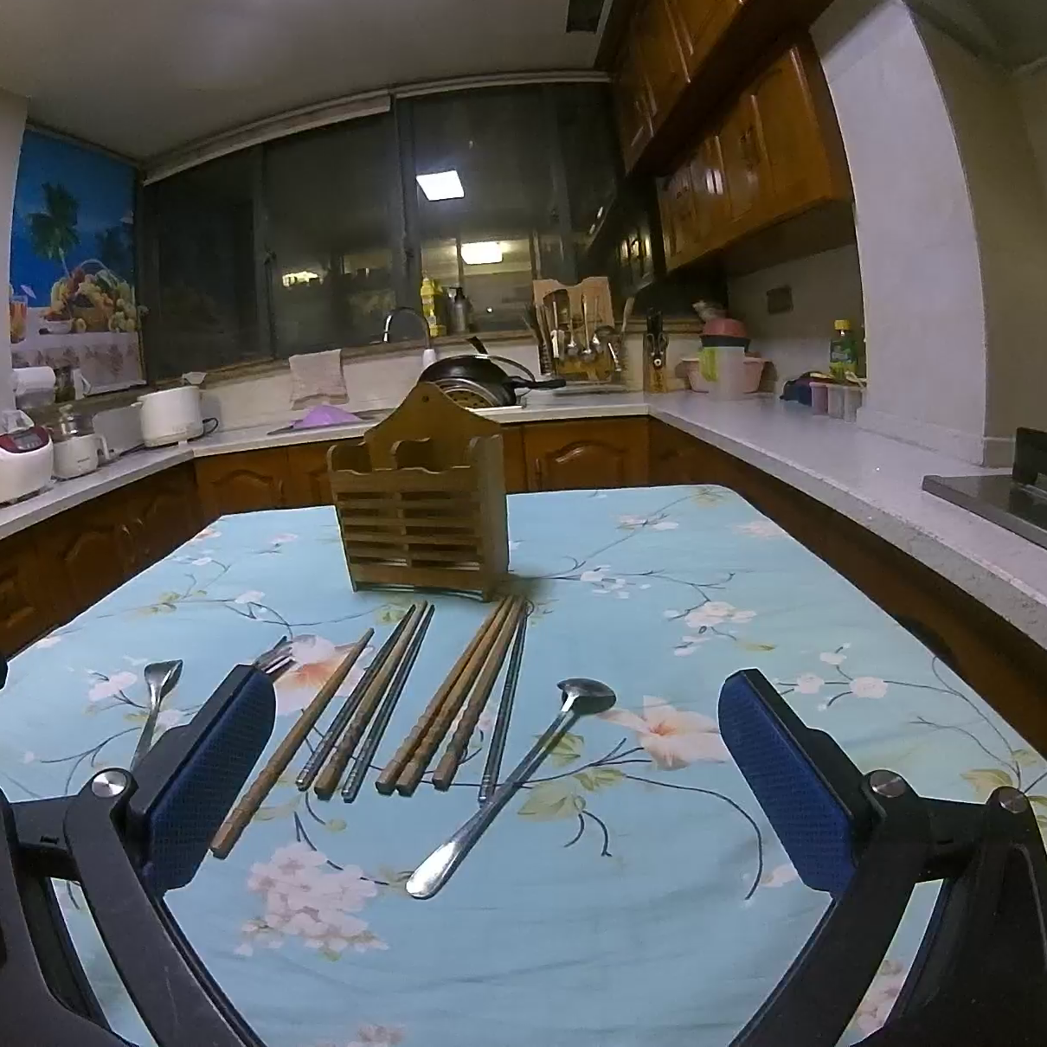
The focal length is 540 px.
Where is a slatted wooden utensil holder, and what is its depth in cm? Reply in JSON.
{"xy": [418, 490], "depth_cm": 44.5}
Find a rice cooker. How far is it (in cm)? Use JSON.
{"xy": [172, 416], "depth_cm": 168.9}
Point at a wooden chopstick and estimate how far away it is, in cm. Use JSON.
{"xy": [341, 673], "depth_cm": 34.9}
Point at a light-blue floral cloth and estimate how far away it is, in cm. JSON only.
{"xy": [634, 900], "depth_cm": 16.6}
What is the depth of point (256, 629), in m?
0.423
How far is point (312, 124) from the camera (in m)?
1.789
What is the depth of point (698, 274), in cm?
189.6
